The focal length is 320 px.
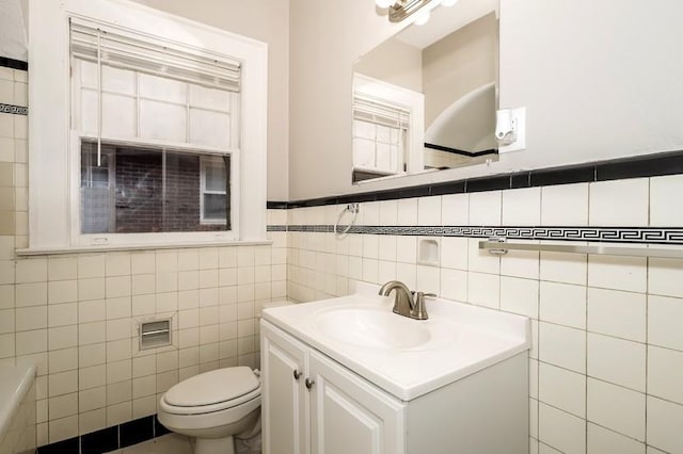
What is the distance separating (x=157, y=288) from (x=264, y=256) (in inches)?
25.8

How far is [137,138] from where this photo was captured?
73.3 inches

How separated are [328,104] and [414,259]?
1086 mm

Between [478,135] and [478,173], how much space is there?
5.1 inches

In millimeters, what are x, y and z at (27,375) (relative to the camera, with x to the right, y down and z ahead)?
(-1414, 670, 1460)

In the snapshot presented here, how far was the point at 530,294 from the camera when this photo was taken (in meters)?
0.97

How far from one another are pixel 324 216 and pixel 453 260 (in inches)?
36.1

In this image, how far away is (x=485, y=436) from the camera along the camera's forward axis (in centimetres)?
86

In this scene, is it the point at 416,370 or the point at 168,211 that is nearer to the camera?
the point at 416,370

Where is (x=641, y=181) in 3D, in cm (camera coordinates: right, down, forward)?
(71, -11, 76)

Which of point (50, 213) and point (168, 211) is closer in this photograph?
point (50, 213)

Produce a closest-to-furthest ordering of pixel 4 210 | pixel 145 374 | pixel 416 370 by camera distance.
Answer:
pixel 416 370 → pixel 4 210 → pixel 145 374

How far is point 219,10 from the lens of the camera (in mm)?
2037

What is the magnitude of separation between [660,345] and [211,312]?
2028 mm

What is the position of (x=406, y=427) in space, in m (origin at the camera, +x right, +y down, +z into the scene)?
(0.14, 0.44, 0.70)

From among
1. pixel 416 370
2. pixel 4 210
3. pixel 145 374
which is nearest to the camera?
pixel 416 370

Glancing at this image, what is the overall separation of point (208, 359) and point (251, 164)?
1273 mm

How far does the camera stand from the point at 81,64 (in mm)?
1727

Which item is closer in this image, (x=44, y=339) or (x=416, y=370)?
(x=416, y=370)

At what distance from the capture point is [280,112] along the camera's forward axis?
2.32 meters

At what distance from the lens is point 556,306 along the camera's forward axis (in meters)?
0.92

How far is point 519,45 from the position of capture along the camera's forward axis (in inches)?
39.5

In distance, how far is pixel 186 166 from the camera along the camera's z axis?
2.04 m
